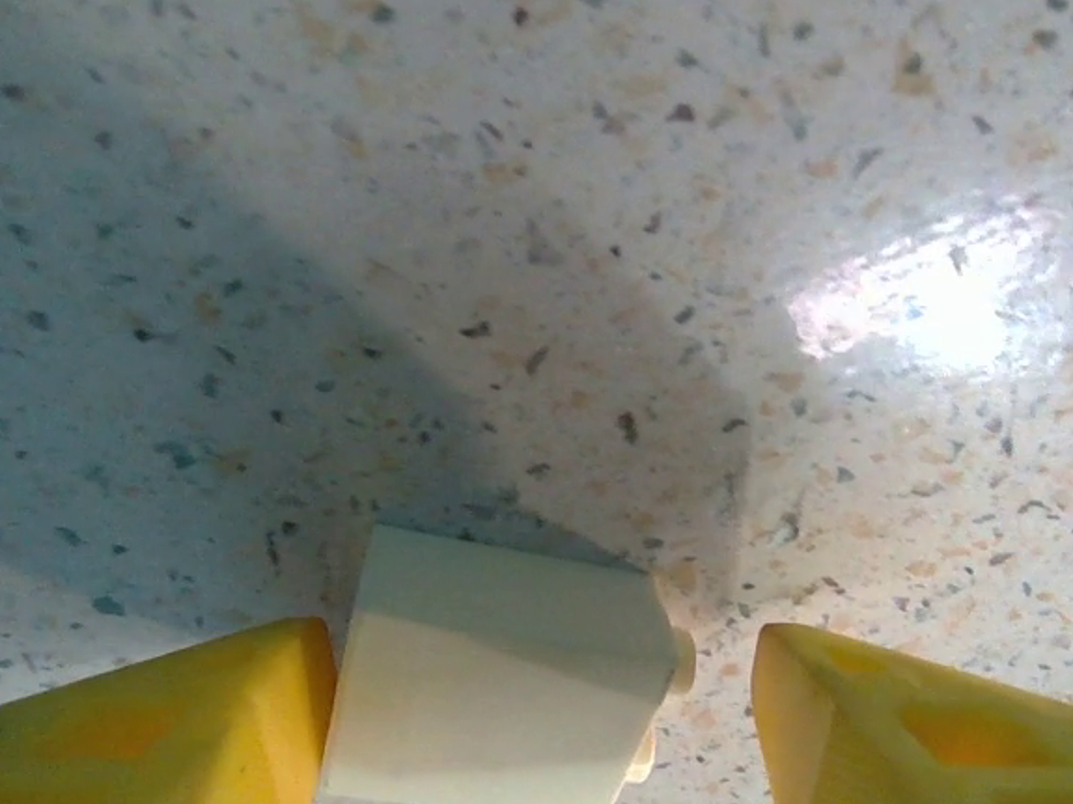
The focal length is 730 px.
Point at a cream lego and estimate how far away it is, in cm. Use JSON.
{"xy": [504, 698], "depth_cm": 8.6}
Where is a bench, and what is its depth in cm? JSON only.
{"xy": [495, 228], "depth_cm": 7.7}
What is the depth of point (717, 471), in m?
0.091
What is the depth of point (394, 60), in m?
0.069
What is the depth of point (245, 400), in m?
0.084
